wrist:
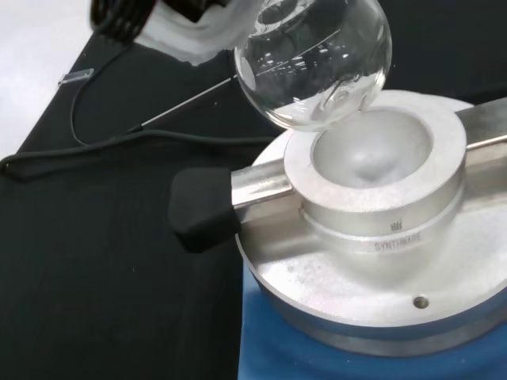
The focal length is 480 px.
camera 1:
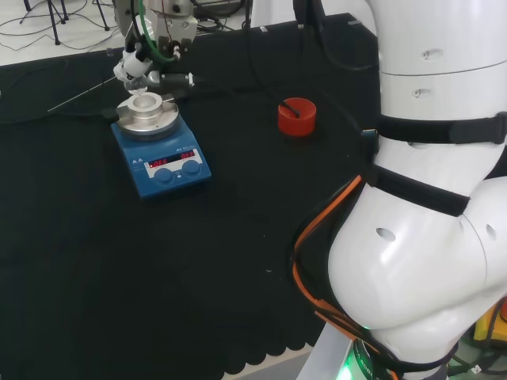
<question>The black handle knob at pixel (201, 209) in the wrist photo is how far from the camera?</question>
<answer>220 mm or so.</answer>
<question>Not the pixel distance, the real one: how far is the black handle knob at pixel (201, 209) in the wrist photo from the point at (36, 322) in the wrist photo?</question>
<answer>My estimate is 213 mm.</answer>
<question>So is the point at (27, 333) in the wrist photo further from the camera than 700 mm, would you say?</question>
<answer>Nope</answer>
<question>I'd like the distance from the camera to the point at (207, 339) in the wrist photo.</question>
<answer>The camera is 307 mm from the point at (207, 339) in the wrist photo.</answer>
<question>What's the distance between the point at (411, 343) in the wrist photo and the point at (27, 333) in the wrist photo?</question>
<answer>~280 mm</answer>
